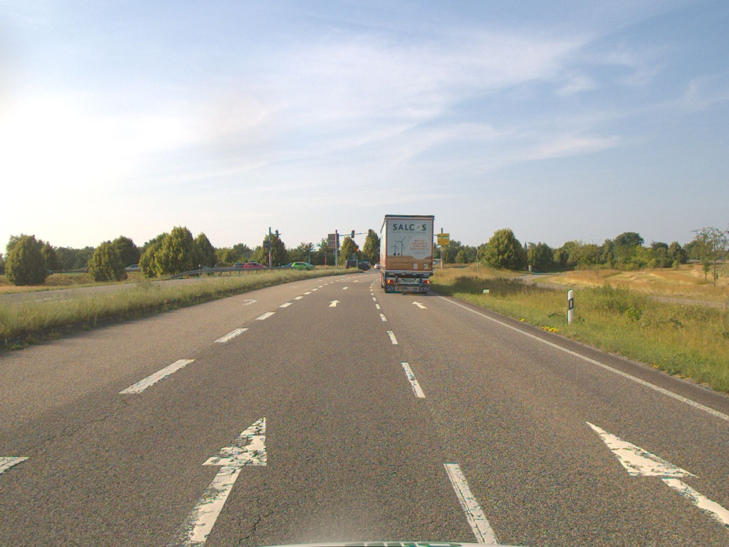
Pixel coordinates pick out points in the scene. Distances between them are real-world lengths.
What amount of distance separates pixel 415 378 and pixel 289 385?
69.4 inches

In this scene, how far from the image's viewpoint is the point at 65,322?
53.0ft

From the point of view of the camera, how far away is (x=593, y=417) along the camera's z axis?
759 cm

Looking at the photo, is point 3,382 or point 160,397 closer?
point 160,397

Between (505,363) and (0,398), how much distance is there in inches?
279

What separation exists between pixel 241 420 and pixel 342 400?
142 centimetres

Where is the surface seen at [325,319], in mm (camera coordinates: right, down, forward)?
(-1060, 1206, 20310)

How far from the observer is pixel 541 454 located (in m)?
6.03

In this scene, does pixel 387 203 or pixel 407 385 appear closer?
pixel 407 385

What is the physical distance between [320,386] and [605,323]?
11.7m

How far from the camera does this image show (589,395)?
881 centimetres

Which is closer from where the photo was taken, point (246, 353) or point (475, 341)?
point (246, 353)

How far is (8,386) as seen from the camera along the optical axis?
29.7 feet

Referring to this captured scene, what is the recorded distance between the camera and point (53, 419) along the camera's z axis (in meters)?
7.19

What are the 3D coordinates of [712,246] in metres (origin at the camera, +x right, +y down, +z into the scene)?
(20.16, -1.50, 42.62)

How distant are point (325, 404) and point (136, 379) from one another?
3051mm

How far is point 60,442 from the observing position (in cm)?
625

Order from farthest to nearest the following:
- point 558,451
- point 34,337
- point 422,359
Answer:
point 34,337
point 422,359
point 558,451

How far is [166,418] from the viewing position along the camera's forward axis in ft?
23.7

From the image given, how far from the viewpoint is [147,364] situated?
11.1 m

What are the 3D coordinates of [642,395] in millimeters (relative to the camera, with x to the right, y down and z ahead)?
(3385, 1416, 8972)

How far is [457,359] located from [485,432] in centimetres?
514

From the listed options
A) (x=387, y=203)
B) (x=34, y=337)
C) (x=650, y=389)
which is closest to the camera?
(x=650, y=389)
